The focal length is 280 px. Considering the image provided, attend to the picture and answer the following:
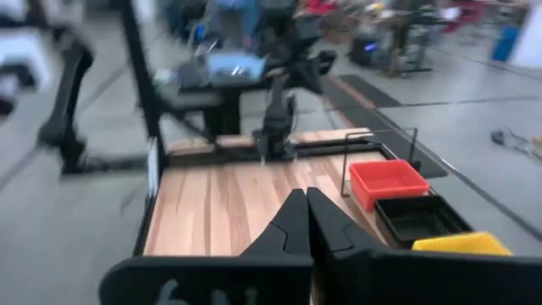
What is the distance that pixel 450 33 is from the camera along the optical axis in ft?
22.91

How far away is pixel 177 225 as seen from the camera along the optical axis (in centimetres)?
66.3

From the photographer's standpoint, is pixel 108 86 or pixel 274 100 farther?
pixel 108 86

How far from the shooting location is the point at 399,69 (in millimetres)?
5344

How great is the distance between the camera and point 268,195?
2.515 ft

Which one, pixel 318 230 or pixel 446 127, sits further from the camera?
pixel 446 127

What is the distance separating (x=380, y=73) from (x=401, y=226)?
17.626 feet

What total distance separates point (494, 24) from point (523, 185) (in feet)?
20.12

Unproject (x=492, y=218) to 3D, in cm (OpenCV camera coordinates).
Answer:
(158.7, 46.7, 196.6)

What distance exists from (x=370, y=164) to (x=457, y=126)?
333.9 centimetres

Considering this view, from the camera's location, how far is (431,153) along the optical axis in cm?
277.2

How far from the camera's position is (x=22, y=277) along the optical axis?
1500 mm

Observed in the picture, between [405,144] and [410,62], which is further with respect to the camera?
[410,62]

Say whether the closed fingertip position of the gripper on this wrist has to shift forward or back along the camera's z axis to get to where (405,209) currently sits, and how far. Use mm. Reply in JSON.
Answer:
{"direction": "forward", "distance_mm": 502}

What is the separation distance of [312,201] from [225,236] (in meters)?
0.59

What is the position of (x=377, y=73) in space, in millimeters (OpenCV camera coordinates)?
(2016, -1597, 5363)

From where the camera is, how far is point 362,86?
4651 millimetres

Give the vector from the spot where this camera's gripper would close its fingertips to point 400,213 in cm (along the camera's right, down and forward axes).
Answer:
(27.3, 11.7, 50.7)

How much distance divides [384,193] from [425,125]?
3.21 metres

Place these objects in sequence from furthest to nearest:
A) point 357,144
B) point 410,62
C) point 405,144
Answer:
point 410,62, point 405,144, point 357,144

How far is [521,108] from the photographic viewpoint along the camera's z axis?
3854 mm

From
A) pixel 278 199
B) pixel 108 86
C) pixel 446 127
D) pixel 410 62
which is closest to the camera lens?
pixel 278 199

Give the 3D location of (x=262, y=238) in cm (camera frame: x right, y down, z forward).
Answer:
(-0.3, 2.1, 6.8)

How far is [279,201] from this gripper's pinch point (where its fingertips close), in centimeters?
64.6

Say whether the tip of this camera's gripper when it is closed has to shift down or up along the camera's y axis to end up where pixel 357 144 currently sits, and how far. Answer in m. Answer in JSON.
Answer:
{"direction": "up", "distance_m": 0.054}

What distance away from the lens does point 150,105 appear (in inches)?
29.19

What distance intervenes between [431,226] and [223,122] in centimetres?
94.8
